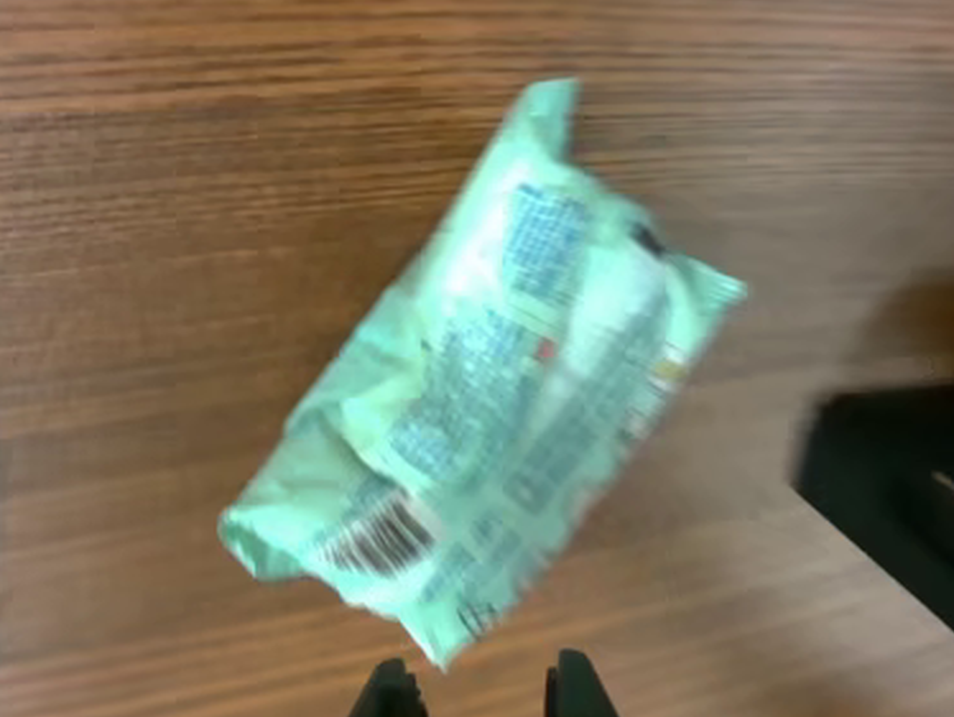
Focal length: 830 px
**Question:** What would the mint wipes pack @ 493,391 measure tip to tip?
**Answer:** Roughly 10.5 cm.

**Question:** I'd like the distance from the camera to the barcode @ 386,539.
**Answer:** Roughly 17.6 cm.

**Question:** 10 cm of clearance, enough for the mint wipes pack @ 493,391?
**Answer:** Yes.

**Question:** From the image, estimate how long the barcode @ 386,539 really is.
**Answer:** Roughly 2.1 cm.

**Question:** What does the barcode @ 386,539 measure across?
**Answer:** Roughly 1.4 cm.

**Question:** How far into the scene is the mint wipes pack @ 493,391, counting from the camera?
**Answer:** Roughly 17.8 cm.

